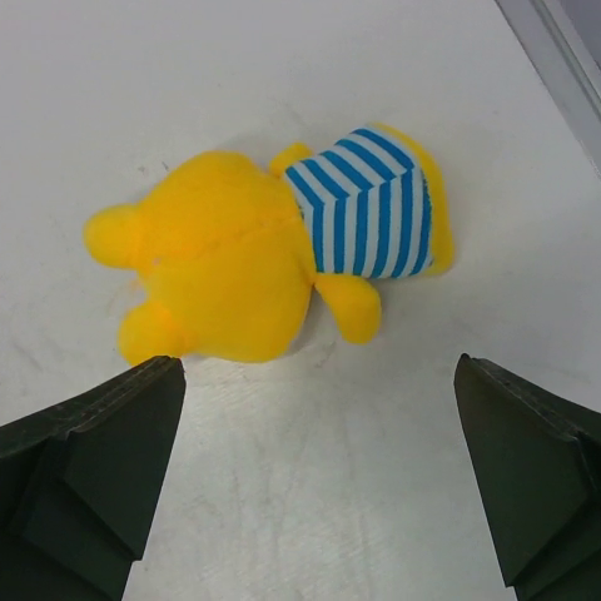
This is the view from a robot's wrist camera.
Is the blue-striped shirt at [362, 197] under 0.05 metres wide? (yes/no) no
In the picture, would the blue-striped shirt at [362, 197] be moved right or left to get to the toy? left
